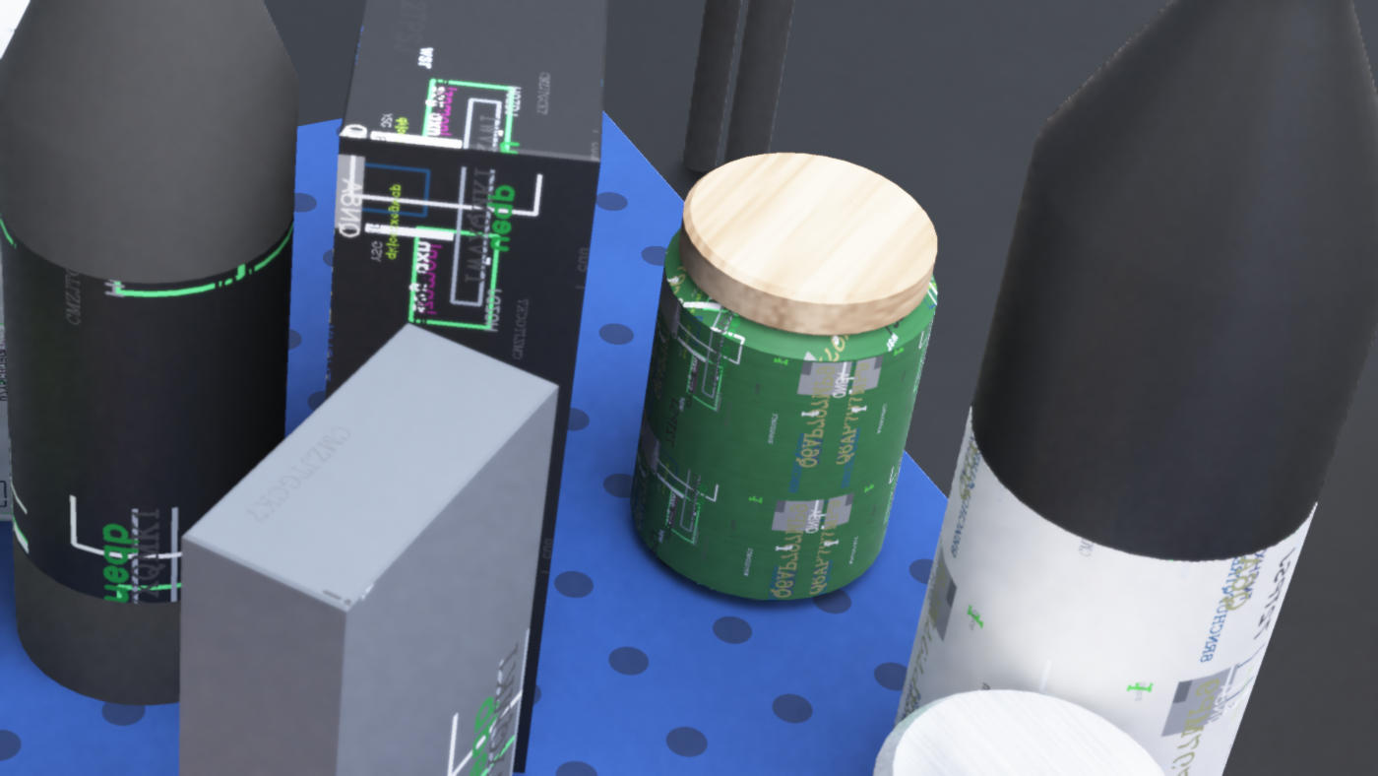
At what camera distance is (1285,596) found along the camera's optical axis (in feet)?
6.087

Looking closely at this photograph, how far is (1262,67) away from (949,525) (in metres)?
0.158

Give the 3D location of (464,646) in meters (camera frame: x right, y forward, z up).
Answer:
(-0.052, 0.629, -0.060)

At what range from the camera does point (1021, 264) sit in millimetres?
633

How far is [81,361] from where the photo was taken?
2.302ft

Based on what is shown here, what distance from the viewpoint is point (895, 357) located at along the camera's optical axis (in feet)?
2.593

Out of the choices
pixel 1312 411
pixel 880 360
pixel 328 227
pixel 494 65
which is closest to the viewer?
pixel 1312 411

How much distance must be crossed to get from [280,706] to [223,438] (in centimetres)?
16.0

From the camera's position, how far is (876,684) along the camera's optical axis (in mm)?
820

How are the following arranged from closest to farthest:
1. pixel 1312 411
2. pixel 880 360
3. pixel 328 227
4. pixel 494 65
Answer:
pixel 1312 411 → pixel 494 65 → pixel 880 360 → pixel 328 227

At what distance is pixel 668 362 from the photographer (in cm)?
80.8

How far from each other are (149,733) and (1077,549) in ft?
0.919

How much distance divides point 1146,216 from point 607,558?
0.975ft

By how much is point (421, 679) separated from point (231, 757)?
45 millimetres

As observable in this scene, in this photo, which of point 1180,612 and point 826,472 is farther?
point 826,472

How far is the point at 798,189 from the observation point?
2.658 feet

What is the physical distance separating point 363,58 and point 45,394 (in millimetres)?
131

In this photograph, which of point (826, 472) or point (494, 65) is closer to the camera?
point (494, 65)

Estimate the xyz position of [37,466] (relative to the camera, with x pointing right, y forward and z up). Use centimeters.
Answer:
(-17.6, 73.3, -2.1)

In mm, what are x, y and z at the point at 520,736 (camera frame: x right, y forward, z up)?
(-47, 764, -98)

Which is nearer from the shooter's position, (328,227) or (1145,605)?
(1145,605)

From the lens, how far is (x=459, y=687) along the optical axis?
637 mm

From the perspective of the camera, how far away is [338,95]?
2.199 m
